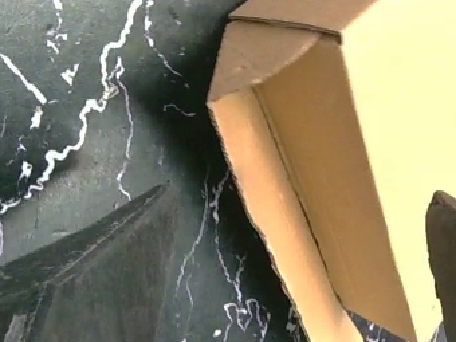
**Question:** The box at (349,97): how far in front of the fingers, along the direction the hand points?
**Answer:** 0.04 meters

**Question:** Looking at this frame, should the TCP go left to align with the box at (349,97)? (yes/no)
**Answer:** No

